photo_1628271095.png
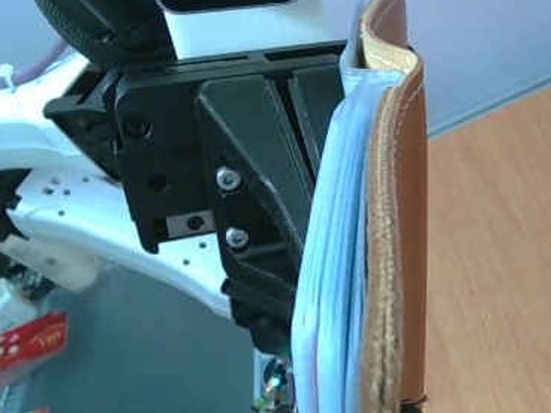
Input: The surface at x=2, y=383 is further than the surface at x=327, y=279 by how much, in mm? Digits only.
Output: 706
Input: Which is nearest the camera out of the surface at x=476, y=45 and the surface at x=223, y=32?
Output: surface at x=223, y=32
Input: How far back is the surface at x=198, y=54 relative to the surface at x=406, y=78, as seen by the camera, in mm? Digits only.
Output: 90
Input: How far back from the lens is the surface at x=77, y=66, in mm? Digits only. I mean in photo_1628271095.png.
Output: 349
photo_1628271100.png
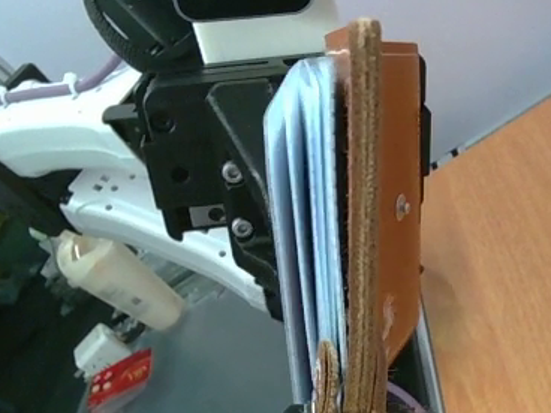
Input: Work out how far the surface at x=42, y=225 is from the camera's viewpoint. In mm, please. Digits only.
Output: 521
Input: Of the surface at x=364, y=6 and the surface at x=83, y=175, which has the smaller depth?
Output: surface at x=83, y=175
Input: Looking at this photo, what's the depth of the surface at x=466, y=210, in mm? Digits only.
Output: 593
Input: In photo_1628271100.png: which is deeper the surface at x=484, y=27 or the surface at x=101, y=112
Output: surface at x=484, y=27
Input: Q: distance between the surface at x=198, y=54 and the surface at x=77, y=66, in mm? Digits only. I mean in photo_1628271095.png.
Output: 189
